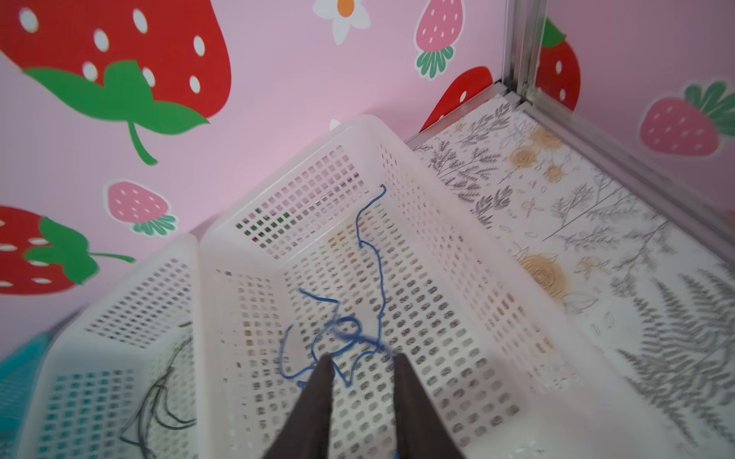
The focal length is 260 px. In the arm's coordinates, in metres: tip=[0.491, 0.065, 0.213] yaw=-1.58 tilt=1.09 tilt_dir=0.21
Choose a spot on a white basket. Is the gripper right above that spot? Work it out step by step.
White basket: pixel (488, 340)
Spot straight below the gripper: (439, 388)
Error right in the image ≈ 0.052 m
Error up in the image ≈ 0.033 m
Image right, in the arm's axes = (cos(yaw), sin(yaw)) = (cos(-1.58), sin(-1.58)) = (-0.009, -1.000)
Image up, in the arm's axes = (-sin(yaw), cos(yaw)) = (1.000, -0.009)
Move = error right × image right + error up × image up = 0.052 × (-0.009, -1.000) + 0.033 × (1.000, -0.009) = (0.033, -0.052) m
New position = tip + move = (0.491, 0.065) + (0.033, -0.052) = (0.524, 0.013) m
Length of the move = √(0.033² + (-0.052)²) = 0.062 m
Lined up (within 0.02 m)? 0.062 ≥ 0.02, so no
